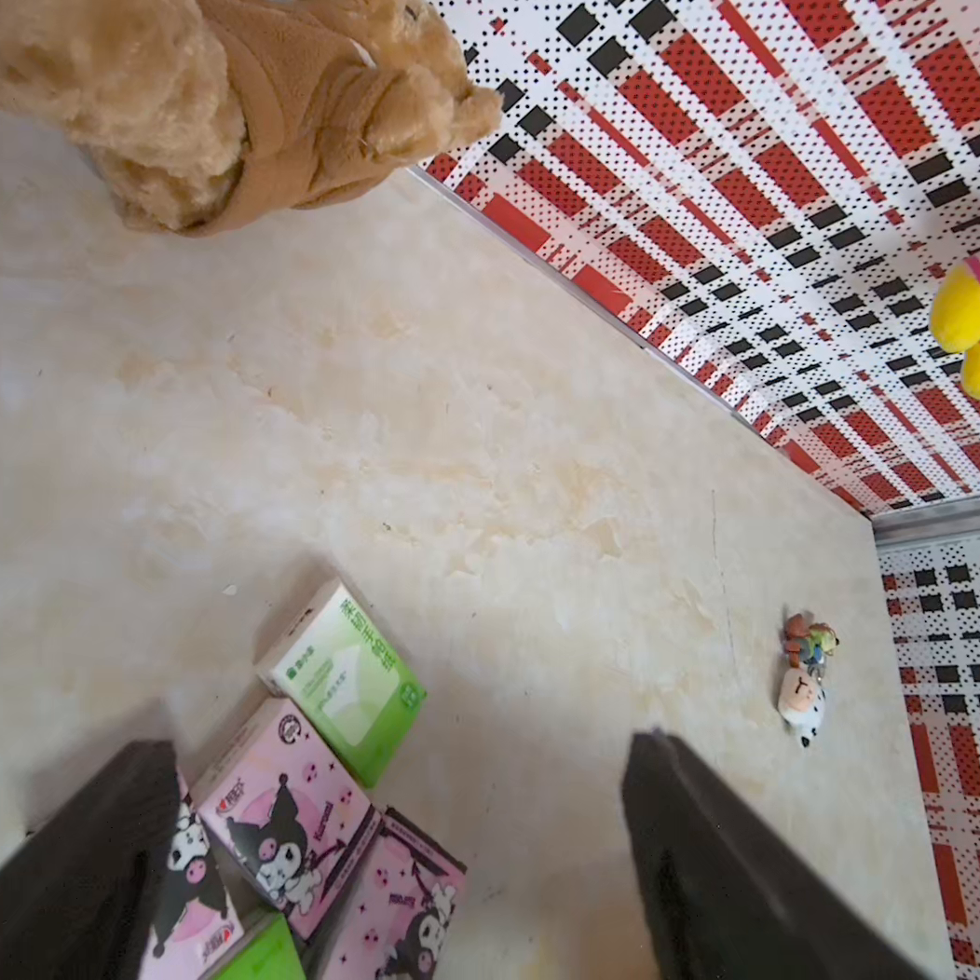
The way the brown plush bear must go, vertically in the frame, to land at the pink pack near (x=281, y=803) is down.
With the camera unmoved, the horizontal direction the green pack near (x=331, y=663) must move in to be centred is right.
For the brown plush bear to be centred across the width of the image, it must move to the right.
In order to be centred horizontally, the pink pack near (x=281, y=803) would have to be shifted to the right.
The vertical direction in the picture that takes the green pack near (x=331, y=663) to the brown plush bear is up.
